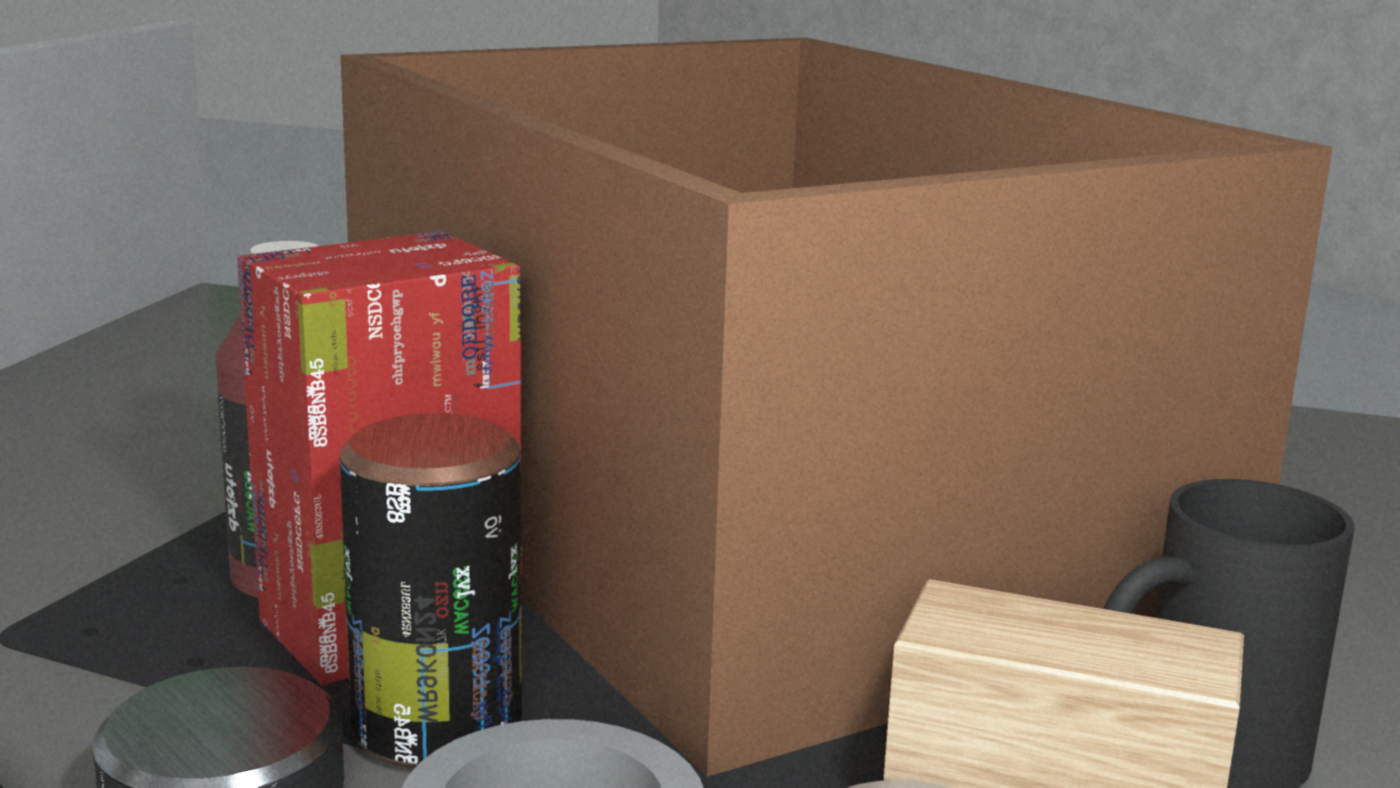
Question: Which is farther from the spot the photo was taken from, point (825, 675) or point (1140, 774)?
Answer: point (825, 675)

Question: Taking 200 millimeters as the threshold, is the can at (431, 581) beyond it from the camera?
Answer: yes

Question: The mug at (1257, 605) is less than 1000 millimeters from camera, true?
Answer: yes

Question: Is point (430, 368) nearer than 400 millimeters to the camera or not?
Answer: no

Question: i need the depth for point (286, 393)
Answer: 642 millimeters

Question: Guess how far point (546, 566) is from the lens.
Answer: 717 millimeters

